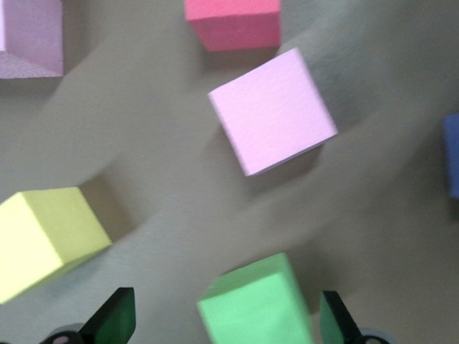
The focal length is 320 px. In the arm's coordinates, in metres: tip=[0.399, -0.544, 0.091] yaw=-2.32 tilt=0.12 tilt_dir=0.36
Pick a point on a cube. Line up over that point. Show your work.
Cube: pixel (253, 310)
Where the gripper would land: (248, 256)
Gap right in the picture ≈ 0.009 m
Gap up in the picture ≈ -0.020 m
Picture right, in the arm's axes = (cos(yaw), sin(yaw)) = (cos(-2.32), sin(-2.32)) = (-0.681, -0.732)
Picture up, in the arm's axes = (-sin(yaw), cos(yaw)) = (0.732, -0.681)
Move = gap right × picture right + gap up × picture up = 0.009 × (-0.681, -0.732) + (-0.020) × (0.732, -0.681) = (-0.021, 0.007) m
New position = tip + move = (0.399, -0.544) + (-0.021, 0.007) = (0.378, -0.537) m
Distance to move = √((-0.021)² + 0.007²) = 0.022 m
Already lined up (within 0.02 m)? 0.022 ≥ 0.02, so no
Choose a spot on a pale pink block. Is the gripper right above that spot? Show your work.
Pale pink block: pixel (275, 117)
Where the gripper would land: (248, 256)
Gap right in the picture ≈ 0.025 m
Gap up in the picture ≈ 0.104 m
Picture right, in the arm's axes = (cos(yaw), sin(yaw)) = (cos(-2.32), sin(-2.32)) = (-0.681, -0.732)
Picture up, in the arm's axes = (-sin(yaw), cos(yaw)) = (0.732, -0.681)
Move = gap right × picture right + gap up × picture up = 0.025 × (-0.681, -0.732) + 0.104 × (0.732, -0.681) = (0.059, -0.089) m
New position = tip + move = (0.399, -0.544) + (0.059, -0.089) = (0.458, -0.633) m
Distance to move = √(0.059² + (-0.089)²) = 0.107 m
Lined up (within 0.02 m)? 0.107 ≥ 0.02, so no
